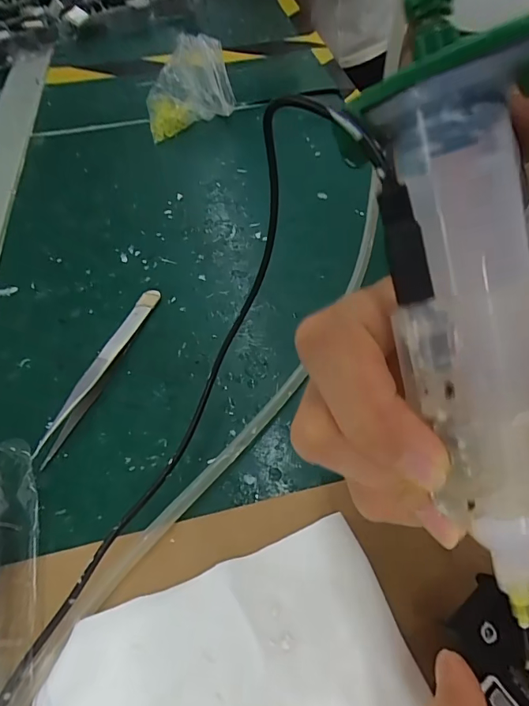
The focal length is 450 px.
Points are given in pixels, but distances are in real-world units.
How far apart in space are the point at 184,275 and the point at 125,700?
212mm

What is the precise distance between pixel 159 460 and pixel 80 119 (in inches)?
13.94

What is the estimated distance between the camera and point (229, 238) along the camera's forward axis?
0.979 ft

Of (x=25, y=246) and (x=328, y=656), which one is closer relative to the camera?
(x=328, y=656)

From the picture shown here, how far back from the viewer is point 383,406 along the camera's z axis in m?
0.10

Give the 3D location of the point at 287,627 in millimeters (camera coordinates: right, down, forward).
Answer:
(8, 97, 157)

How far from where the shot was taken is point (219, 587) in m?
0.17

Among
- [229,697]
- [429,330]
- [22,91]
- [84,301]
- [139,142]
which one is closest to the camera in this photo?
[429,330]

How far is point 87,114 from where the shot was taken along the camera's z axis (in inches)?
16.21

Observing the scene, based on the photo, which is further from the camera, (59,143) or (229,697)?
(59,143)

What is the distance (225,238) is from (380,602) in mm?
228

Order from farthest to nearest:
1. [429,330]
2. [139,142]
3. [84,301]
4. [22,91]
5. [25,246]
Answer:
[22,91] → [139,142] → [25,246] → [84,301] → [429,330]

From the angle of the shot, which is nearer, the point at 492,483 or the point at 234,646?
the point at 492,483

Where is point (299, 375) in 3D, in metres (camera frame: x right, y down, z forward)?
(0.017, 0.011, 0.221)

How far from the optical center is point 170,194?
0.33 metres

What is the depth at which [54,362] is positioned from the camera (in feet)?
0.81

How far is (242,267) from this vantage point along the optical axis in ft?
0.92

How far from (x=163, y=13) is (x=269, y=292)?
51.1 cm

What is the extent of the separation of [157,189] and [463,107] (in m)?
0.28

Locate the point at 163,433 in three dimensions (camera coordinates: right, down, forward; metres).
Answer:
(-0.049, 0.039, 0.215)

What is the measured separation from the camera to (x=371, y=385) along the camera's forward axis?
99 mm

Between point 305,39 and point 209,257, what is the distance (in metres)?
0.36

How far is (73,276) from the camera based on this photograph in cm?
28.5
